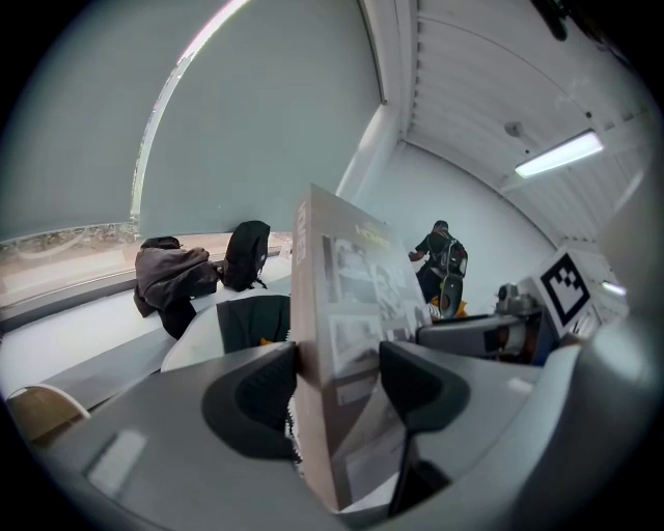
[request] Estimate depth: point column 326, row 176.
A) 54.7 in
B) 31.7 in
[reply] A)
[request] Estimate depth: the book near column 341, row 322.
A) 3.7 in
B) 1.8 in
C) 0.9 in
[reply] A)
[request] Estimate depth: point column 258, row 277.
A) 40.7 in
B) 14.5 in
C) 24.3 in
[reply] A)
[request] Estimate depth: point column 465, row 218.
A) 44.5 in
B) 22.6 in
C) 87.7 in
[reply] C)
